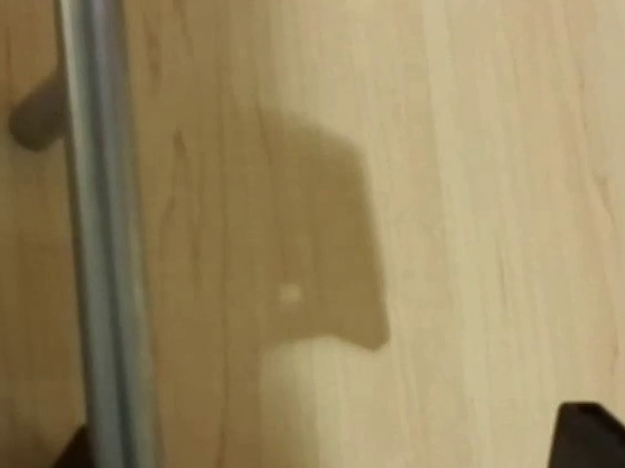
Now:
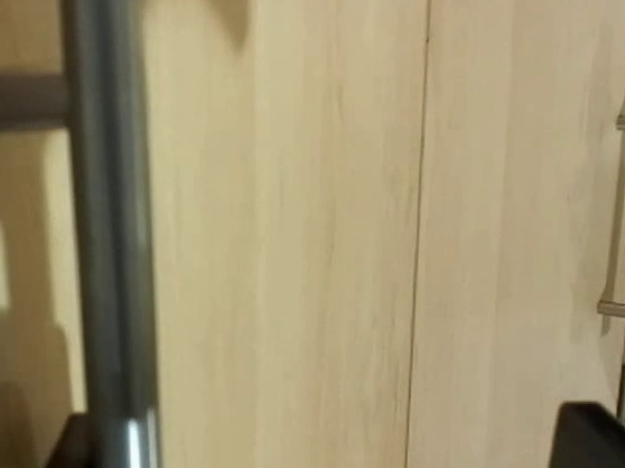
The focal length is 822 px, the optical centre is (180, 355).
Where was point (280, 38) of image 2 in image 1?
out of view
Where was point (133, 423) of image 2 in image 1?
moved
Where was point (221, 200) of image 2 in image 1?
[621, 317]
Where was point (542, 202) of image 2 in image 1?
out of view
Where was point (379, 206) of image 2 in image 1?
out of view
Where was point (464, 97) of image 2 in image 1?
out of view
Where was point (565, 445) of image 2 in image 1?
on the gripper
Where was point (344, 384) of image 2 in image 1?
out of view
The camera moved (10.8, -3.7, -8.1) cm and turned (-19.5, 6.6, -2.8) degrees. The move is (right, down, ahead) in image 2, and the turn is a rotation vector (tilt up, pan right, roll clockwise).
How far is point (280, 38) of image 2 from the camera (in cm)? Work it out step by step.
Same point in image 1: out of view, so can't triangulate
Depth: about 37.1 cm
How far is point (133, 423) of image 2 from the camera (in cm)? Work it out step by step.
Same point in image 1: it moved, so can't triangulate
Depth: about 13.3 cm
